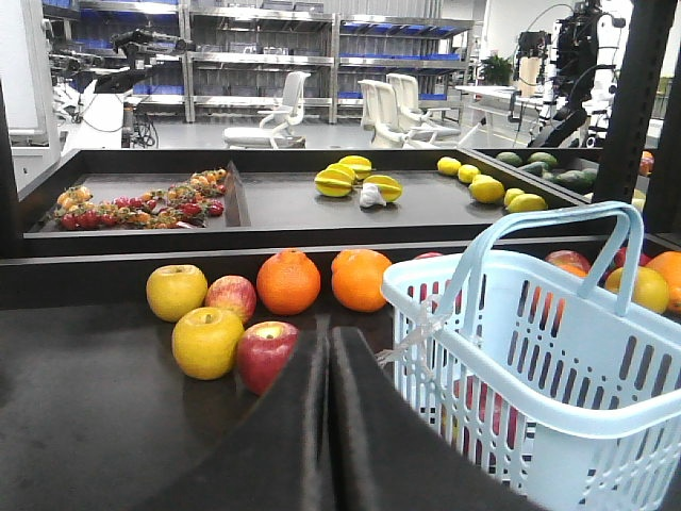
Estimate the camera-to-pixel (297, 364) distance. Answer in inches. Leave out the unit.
3.8
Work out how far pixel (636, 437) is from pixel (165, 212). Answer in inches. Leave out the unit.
37.1
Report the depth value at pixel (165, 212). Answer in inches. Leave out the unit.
43.6
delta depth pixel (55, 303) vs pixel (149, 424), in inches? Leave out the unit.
8.9
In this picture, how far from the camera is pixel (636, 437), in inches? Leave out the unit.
14.8
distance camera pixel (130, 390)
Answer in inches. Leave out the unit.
23.3
